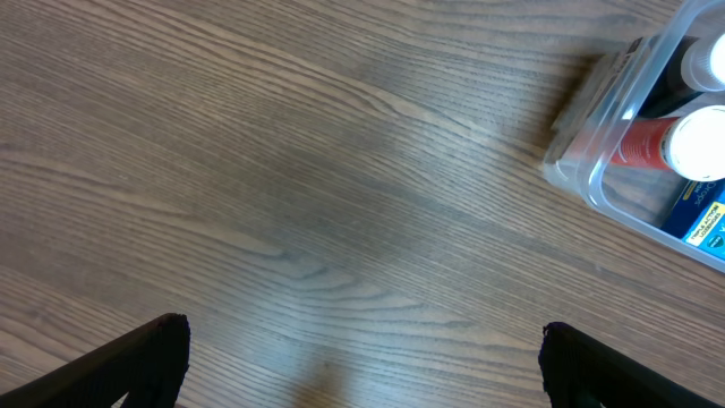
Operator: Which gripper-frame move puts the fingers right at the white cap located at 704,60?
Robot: 17.7 cm to the right, 5.6 cm up, 13.3 cm forward
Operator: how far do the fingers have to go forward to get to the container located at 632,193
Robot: roughly 21.1 cm
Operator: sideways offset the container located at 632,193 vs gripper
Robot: 22.7 cm to the right
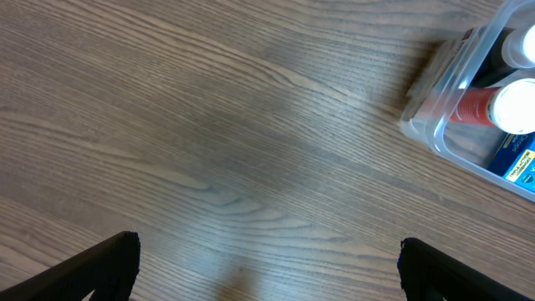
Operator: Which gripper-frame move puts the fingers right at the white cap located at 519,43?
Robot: 17.7 cm to the right, 5.7 cm up, 13.3 cm forward
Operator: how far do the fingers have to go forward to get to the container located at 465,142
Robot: roughly 21.1 cm
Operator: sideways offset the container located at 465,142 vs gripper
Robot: 22.6 cm to the right
